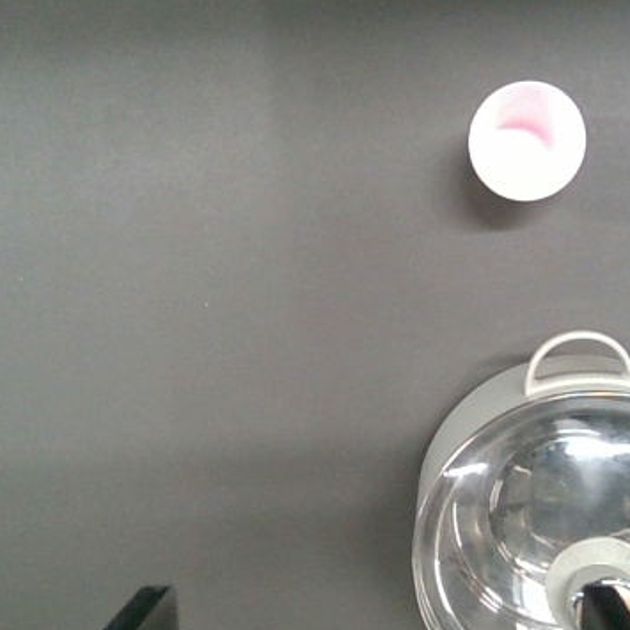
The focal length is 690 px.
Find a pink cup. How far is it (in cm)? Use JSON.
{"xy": [527, 139], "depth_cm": 52.4}
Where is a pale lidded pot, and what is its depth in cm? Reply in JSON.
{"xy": [600, 543], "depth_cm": 42.1}
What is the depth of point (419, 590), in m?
0.479
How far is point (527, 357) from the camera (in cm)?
56.3
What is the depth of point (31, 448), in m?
0.609
